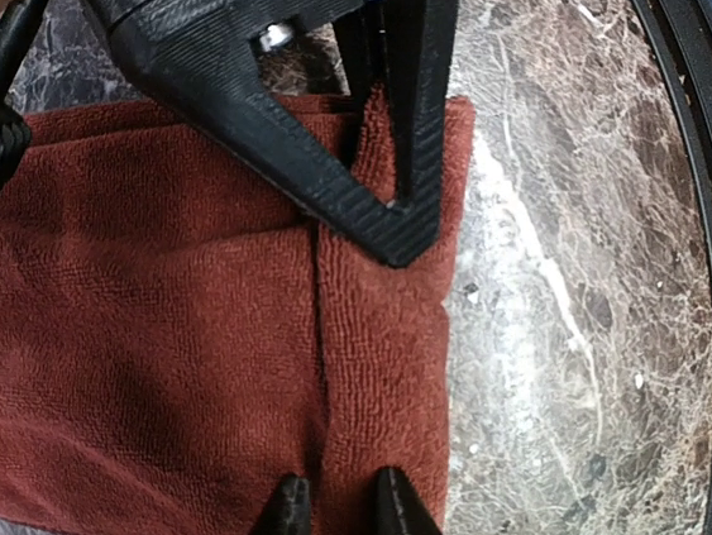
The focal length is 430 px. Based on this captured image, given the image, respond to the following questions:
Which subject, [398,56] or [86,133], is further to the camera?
[86,133]

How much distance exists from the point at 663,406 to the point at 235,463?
0.146 m

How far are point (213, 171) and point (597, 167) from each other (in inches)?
4.71

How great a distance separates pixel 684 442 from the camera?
12.6 centimetres

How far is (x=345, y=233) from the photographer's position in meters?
0.090

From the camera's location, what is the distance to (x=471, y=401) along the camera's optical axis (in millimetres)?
124

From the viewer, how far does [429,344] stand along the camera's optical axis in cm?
10.3

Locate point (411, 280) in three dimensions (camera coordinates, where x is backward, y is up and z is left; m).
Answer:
(-0.104, -0.003, -0.013)

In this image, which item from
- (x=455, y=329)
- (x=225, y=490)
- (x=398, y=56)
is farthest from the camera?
(x=455, y=329)

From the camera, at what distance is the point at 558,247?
0.125 m

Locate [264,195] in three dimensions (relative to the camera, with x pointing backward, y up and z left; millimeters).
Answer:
(-110, 19, 24)

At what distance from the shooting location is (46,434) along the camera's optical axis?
0.340 ft

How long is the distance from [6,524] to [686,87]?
0.331 meters

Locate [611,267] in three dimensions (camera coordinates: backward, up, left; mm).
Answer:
(-126, 0, -84)

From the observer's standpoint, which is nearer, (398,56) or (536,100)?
(398,56)

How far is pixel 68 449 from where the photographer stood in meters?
0.105

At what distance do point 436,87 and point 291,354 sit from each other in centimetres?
7.0

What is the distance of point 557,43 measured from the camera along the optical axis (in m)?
0.126

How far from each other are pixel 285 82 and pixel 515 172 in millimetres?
76

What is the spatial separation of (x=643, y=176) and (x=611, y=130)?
0.019 meters

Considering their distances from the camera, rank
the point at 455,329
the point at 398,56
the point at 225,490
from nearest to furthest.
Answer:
the point at 398,56 → the point at 225,490 → the point at 455,329

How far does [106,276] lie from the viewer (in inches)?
4.11
